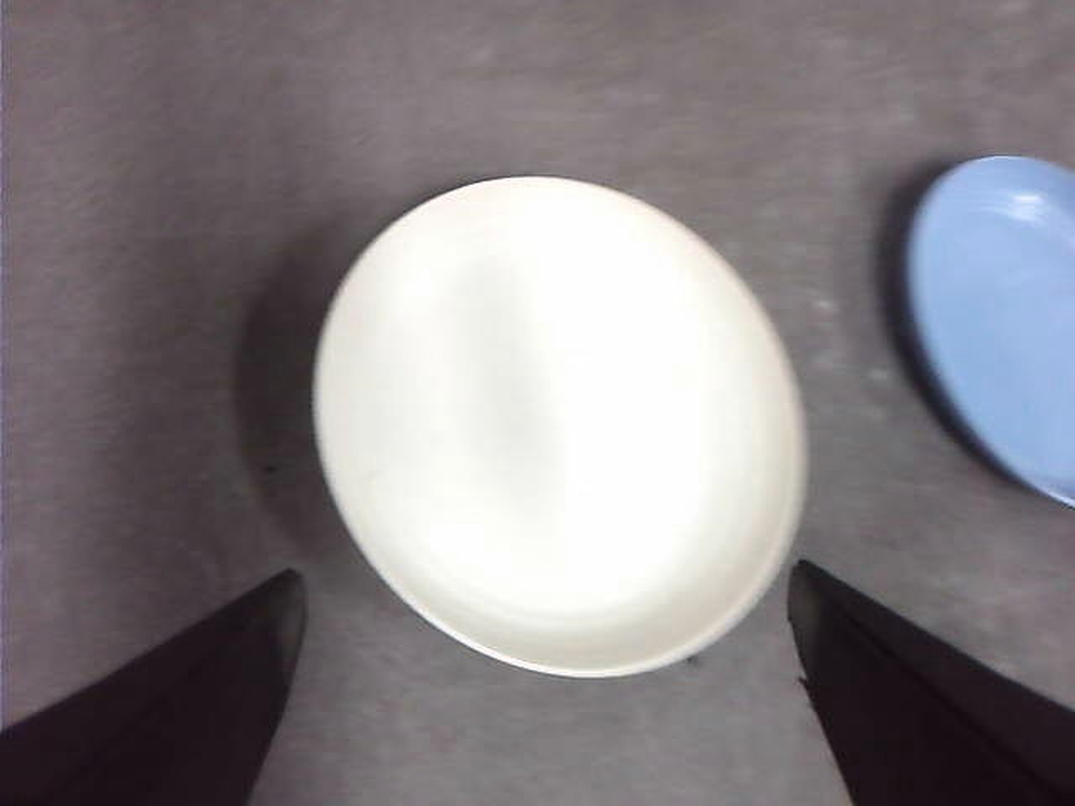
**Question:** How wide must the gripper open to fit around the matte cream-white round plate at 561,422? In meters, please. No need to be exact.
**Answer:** 0.20 meters

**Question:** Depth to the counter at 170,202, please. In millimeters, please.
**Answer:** 300 millimeters

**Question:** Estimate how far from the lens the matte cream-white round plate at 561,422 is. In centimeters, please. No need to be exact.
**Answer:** 33 centimeters

